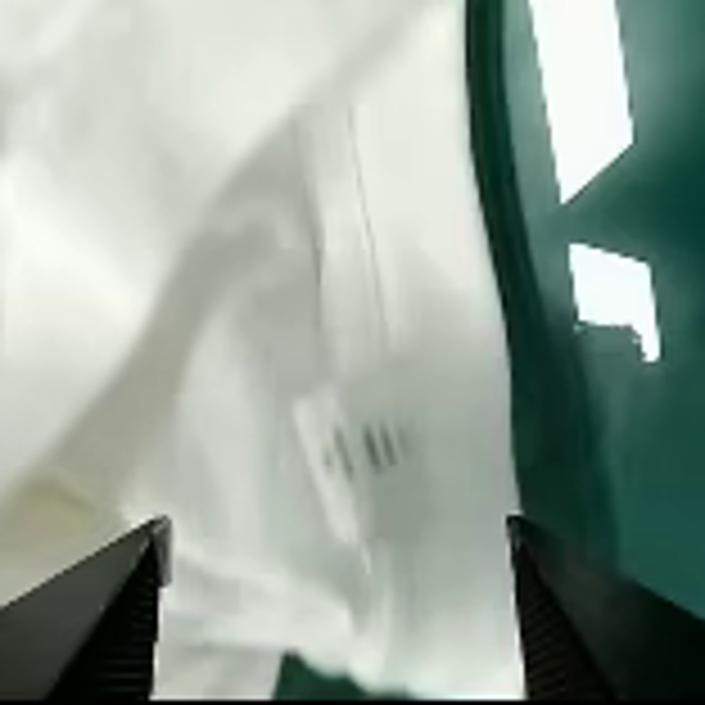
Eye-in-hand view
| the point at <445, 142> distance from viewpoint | 190 millimeters |
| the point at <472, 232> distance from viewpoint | 195 millimeters |
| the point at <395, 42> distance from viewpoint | 185 millimeters |
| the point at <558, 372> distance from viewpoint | 206 millimeters |
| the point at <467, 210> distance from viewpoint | 194 millimeters |
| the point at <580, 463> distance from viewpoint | 212 millimeters |
